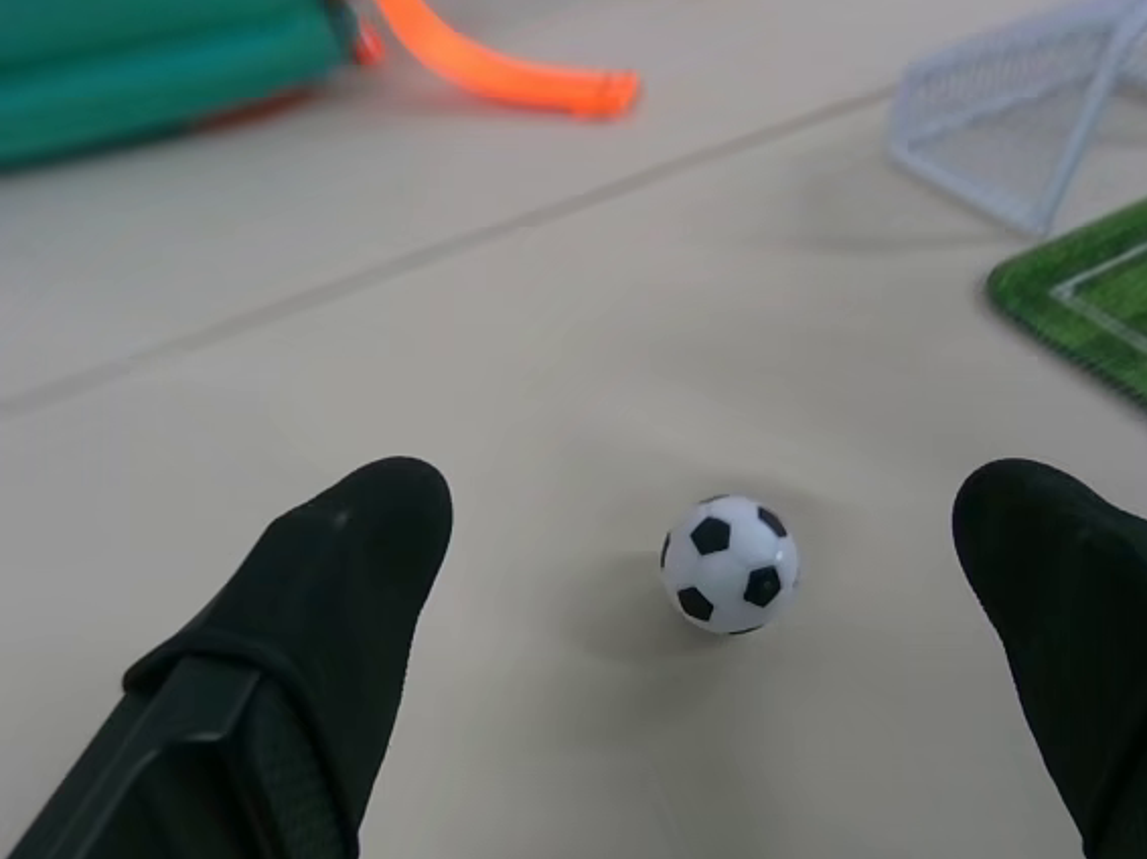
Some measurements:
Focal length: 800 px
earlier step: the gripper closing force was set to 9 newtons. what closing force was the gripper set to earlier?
9 newtons
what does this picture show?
a gripper's two dark fingers are open on either side of a small toy soccer ball on a pale surface.
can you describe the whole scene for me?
a little black and white soccer ball sits on a pale surface between two black gripper fingers. off to the right there's a small white goal and part of a green mat with white lines. at the top left you can see a teal object and a curved orange piece, both a bit blurry.
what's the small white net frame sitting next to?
it's next to a green mat with white lines on it.
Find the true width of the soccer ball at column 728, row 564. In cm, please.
I'd estimate 2.3cm.
